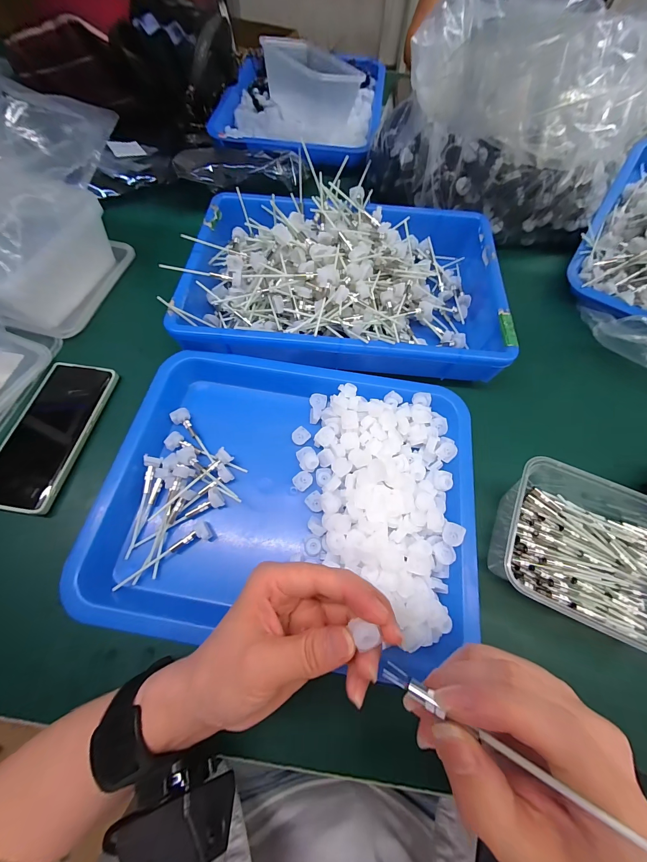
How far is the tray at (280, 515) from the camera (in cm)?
29.9
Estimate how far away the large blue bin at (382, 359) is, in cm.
36.5
